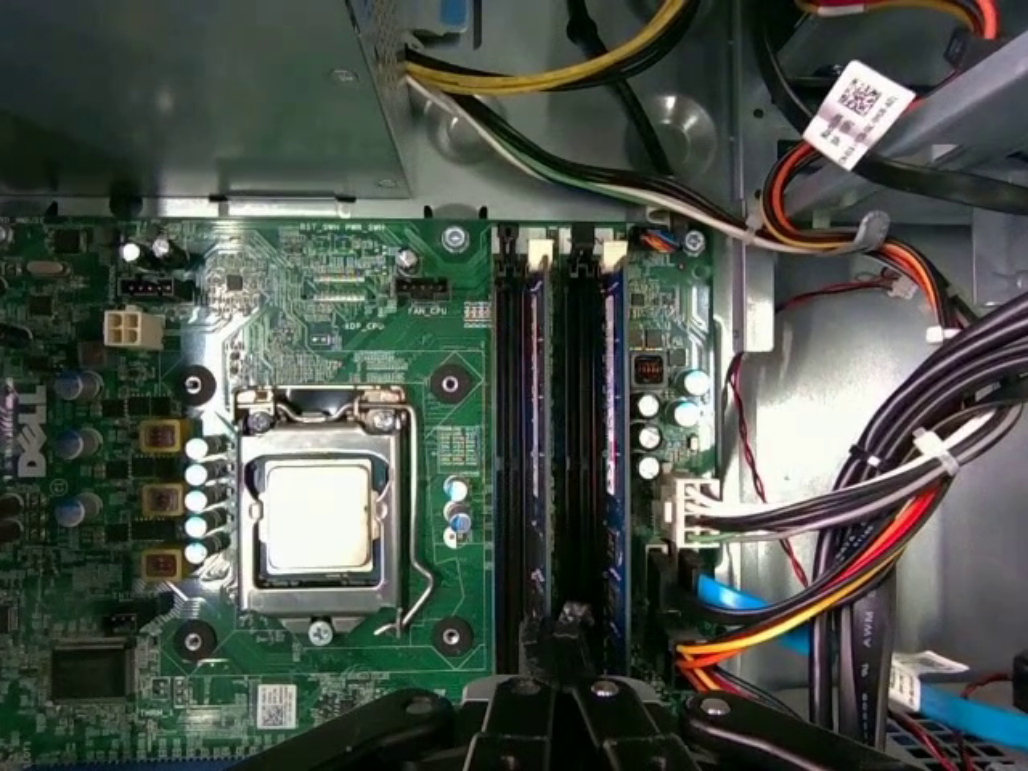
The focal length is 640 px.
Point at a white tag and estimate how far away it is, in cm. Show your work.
Pixel: (858, 108)
Edge pixels: (828, 93), (884, 135)
Size in the image = √((884 − 828)² + (135 − 93)²) = 70 px
Physical size ≈ 1.4 cm
Depth = focal length × physical size / size in the image = 640 × 1.4 / 70 = 12.8 cm
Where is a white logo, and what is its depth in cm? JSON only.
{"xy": [26, 431], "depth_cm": 18.3}
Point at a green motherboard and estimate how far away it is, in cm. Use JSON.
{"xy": [322, 291], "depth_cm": 18.9}
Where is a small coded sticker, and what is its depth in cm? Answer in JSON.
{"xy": [277, 704], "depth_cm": 18.5}
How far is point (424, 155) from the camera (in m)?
0.20
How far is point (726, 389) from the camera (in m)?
0.20
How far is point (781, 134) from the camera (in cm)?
20.2
